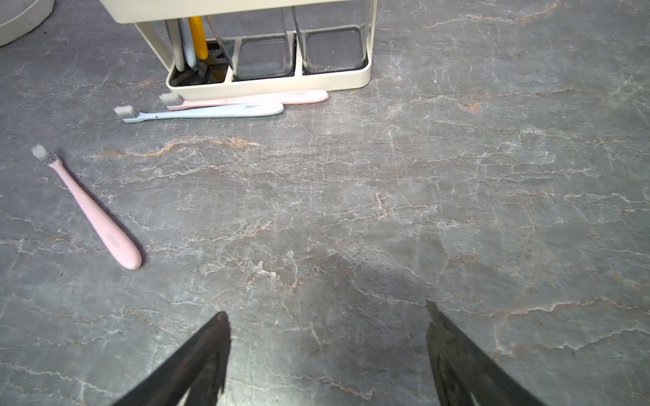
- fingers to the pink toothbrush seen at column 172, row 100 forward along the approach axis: 206 millimeters
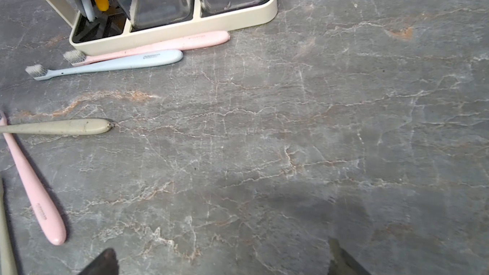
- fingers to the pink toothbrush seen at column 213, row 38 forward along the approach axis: 187 millimeters
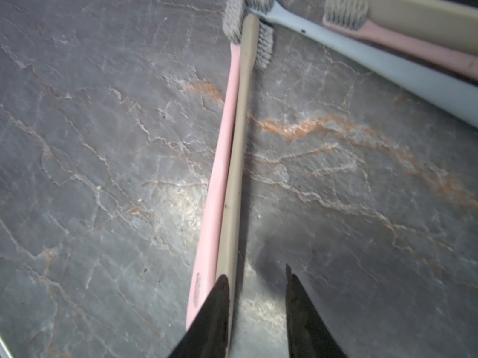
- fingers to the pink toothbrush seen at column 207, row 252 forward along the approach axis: 22 millimeters
